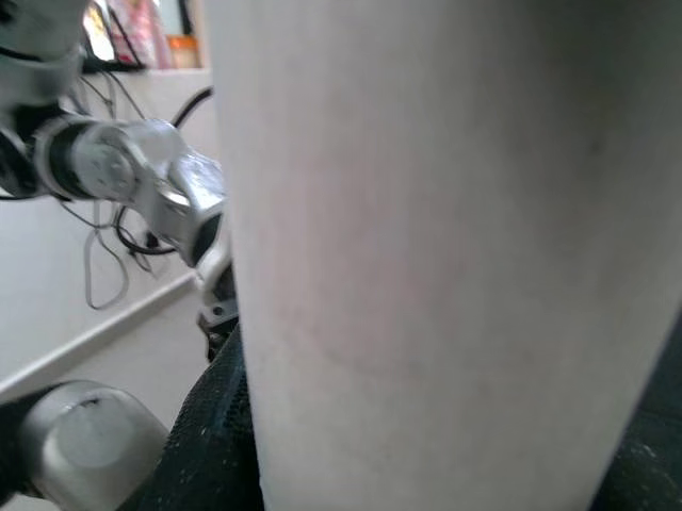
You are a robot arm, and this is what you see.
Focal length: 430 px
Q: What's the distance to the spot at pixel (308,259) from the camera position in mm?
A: 52 millimeters
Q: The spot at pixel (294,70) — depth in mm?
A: 46 millimeters
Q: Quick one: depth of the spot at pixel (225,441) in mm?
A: 64 millimeters
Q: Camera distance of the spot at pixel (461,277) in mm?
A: 49 millimeters
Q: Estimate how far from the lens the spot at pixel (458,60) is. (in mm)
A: 41 millimeters
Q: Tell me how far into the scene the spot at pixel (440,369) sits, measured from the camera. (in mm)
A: 53 millimeters
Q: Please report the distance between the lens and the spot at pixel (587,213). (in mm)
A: 46 millimeters
